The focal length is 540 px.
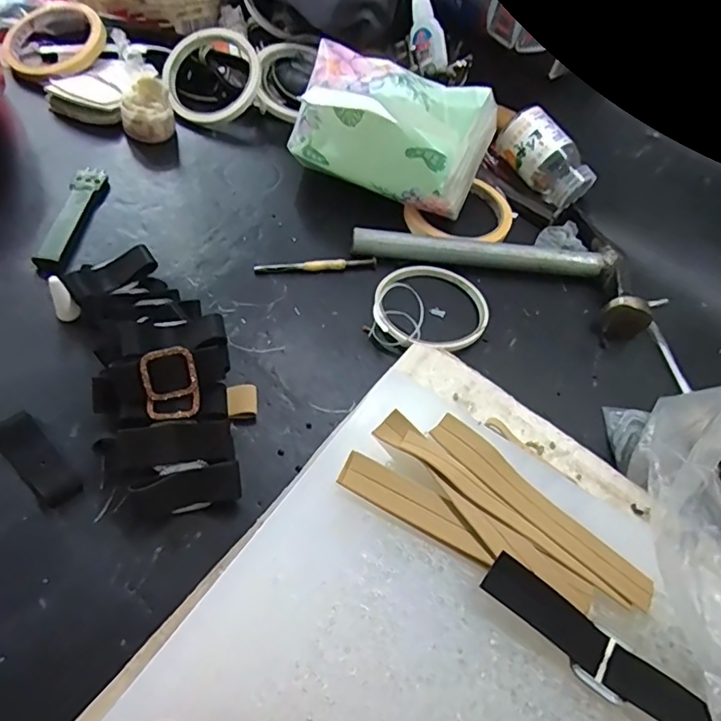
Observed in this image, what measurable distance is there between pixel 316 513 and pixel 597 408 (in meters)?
0.228

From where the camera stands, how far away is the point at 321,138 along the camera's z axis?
1.394ft

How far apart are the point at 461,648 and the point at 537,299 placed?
280mm

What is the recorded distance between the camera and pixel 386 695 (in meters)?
0.227

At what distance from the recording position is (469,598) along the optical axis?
0.253 metres

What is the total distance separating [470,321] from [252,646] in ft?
0.886

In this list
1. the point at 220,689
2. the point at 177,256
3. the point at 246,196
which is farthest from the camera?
the point at 246,196

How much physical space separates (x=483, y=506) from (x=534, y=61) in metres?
0.416

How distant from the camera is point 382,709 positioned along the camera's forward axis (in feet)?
0.733

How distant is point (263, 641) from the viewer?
0.757ft

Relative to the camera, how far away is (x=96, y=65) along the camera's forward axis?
0.499 metres

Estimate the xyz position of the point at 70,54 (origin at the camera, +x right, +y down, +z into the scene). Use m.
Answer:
(-0.269, -0.284, 0.498)

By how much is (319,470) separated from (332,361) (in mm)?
112

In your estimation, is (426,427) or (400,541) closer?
(400,541)

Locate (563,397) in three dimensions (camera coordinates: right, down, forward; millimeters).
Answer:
(146, 26, 386)

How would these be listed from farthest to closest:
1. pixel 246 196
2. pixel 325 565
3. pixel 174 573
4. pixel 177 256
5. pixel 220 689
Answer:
pixel 246 196, pixel 177 256, pixel 174 573, pixel 325 565, pixel 220 689

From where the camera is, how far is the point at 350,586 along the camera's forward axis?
0.815 ft

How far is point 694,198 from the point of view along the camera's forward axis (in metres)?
0.468

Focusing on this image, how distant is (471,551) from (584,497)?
0.250 feet

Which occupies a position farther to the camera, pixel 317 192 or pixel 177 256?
pixel 317 192

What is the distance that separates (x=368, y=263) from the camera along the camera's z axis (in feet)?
1.393

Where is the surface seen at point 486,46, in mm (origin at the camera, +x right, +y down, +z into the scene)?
(118, -295, 503)

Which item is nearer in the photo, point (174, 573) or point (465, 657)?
point (465, 657)
